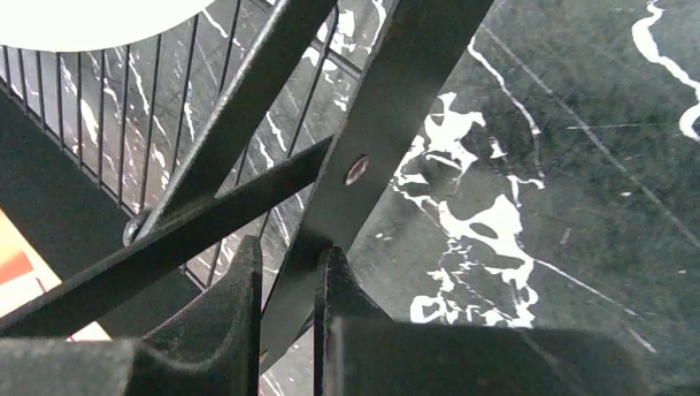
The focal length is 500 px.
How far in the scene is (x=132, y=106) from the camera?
0.258m

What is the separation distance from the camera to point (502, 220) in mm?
162

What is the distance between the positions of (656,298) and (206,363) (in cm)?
13.6

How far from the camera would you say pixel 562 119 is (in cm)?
13.9

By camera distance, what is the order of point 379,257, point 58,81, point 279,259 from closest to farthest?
1. point 379,257
2. point 279,259
3. point 58,81

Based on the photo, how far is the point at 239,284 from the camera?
0.104m

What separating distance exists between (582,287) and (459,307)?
46 mm

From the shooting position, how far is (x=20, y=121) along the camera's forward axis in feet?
0.870

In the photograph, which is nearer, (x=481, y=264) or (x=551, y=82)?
(x=551, y=82)

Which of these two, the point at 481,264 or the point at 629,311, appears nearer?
the point at 629,311

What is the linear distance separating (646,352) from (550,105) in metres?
0.080

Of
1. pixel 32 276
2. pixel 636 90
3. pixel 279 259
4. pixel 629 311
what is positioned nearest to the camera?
pixel 636 90

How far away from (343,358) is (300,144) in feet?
0.538

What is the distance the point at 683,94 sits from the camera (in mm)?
121

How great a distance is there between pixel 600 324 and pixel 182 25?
19.7cm

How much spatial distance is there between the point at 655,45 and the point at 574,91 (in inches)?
0.81

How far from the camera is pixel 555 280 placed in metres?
0.160

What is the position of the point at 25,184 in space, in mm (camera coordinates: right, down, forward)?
(-165, -7, 243)

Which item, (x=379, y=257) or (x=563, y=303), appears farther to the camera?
(x=379, y=257)

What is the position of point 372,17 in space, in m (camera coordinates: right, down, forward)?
(0.007, -0.057, 0.159)

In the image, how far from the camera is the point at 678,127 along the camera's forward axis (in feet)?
0.408

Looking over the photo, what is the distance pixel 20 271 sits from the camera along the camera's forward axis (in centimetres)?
38.1

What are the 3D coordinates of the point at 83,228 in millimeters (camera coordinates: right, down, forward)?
(-134, 15, 243)
